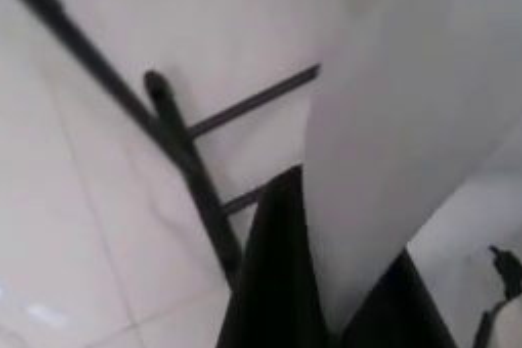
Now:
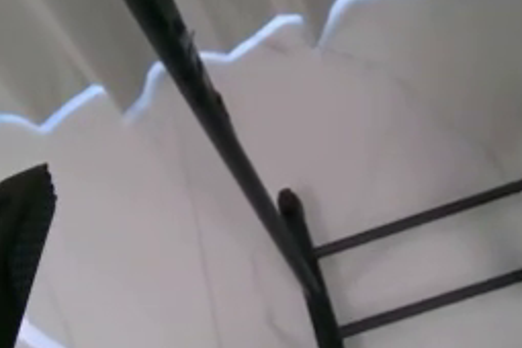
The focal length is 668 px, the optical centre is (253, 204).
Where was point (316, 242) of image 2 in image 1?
[189, 122]
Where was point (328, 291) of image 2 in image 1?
[208, 171]
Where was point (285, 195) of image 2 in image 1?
[151, 77]
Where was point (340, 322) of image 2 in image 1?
[224, 200]
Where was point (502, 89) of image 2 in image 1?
out of view
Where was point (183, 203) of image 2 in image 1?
[44, 101]
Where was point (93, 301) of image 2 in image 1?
out of view
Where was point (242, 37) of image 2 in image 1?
out of view
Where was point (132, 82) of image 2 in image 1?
out of view
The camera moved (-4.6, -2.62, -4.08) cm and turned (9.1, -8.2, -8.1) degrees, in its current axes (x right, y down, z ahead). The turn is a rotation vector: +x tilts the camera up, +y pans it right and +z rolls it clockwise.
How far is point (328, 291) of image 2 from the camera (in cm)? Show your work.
Same point in image 1: (208, 171)
Lens distortion: small
With the camera's turn undone = (208, 171) rotated by (-9.1, 8.2, 8.1) degrees = (301, 278)
Parallax in x = 301 - 328 = -27 px
Pixels from centre = 301 - 253 = 48 px
Depth = (focal length * move right - pixels from centre * move ahead) / parallax = (668 * (-4.6) - 48 * (-4.08)) / (-27) = (-3072.8 - (-195.84)) / (-27) = -2876.96 / (-27) = 106.6 cm
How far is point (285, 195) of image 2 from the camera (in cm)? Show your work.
Same point in image 1: (151, 77)
Lens distortion: small
With the camera's turn undone = (151, 77) rotated by (-9.1, 8.2, 8.1) degrees = (259, 179)
Parallax in x = 259 - 285 = -26 px
Pixels from centre = 259 - 253 = 6 px
Depth = (focal length * move right - pixels from centre * move ahead) / parallax = (668 * (-4.6) - 6 * (-4.08)) / (-26) = (-3072.8 - (-24.48)) / (-26) = -3048.32 / (-26) = 117.2 cm
